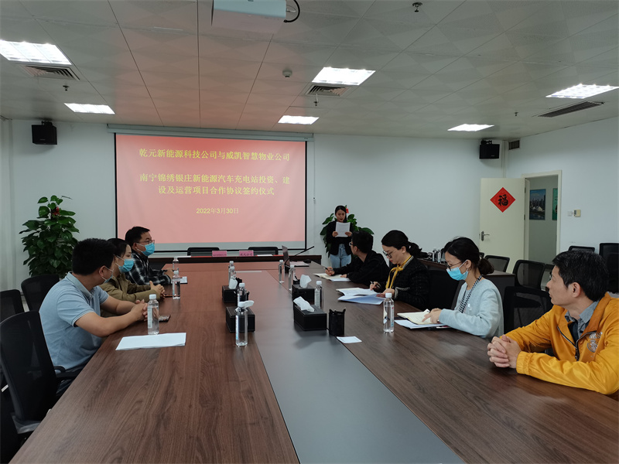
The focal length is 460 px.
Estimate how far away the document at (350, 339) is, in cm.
231.2
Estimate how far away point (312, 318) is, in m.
2.565
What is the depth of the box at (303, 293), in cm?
333.2
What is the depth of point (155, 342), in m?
2.270
